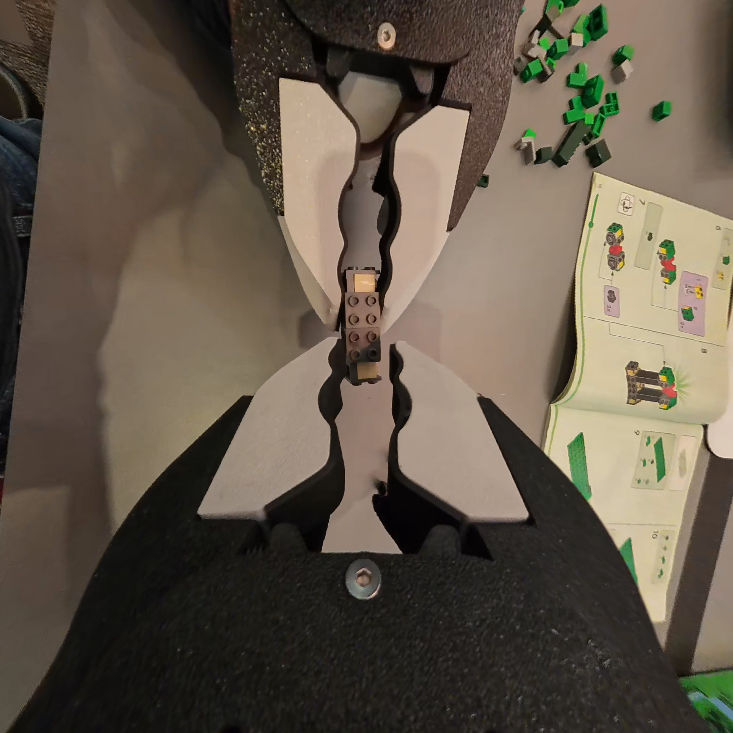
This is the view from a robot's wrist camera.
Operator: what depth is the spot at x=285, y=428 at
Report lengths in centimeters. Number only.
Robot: 8.2
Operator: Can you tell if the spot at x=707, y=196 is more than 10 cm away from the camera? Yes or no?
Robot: yes
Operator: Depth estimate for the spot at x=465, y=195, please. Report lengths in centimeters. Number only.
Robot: 12.4
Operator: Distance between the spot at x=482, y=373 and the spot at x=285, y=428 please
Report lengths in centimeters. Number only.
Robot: 19.7
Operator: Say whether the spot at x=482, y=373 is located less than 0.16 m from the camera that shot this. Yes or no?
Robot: no
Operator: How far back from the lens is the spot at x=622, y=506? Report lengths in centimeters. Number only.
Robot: 28.4
